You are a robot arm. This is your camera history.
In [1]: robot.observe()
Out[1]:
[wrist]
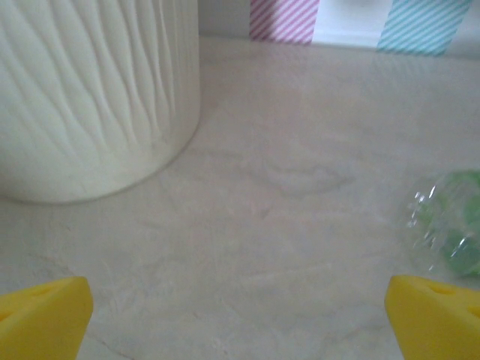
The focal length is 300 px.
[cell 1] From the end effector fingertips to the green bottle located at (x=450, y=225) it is 0.156m.
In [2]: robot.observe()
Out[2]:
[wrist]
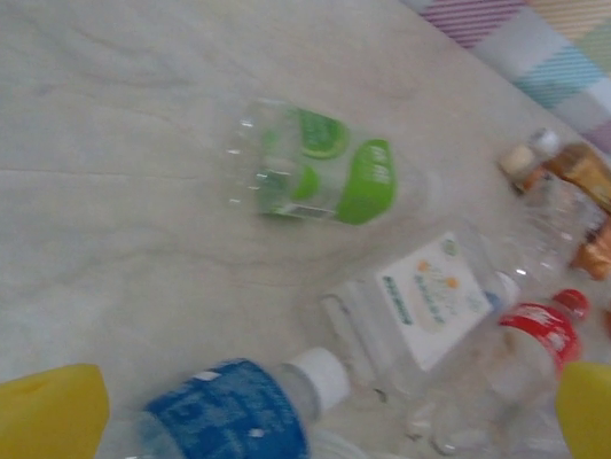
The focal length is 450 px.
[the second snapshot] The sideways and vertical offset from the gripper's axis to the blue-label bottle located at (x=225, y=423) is 0.039m to the left and 0.072m down.
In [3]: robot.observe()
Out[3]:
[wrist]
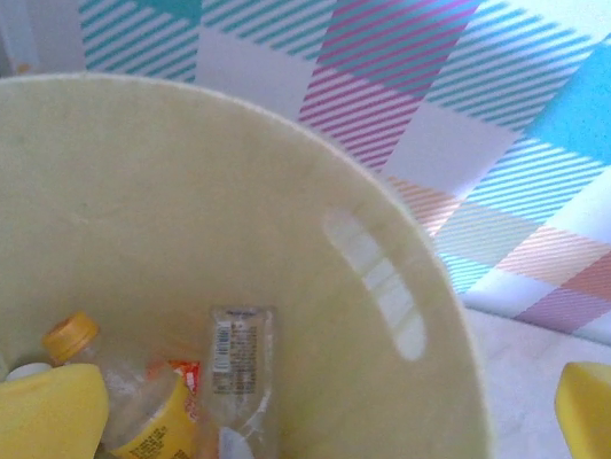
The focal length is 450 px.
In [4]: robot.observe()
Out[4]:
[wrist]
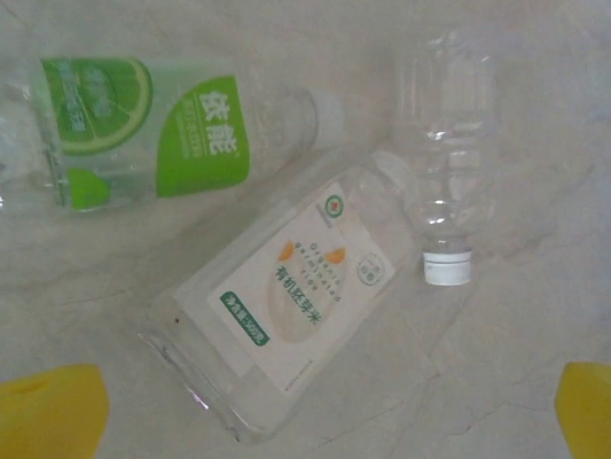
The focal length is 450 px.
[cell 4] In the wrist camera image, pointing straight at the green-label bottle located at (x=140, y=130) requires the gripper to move up.
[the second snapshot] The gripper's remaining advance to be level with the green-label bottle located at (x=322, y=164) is 0.173m.
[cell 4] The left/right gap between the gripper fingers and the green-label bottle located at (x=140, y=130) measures 0.071m to the left.
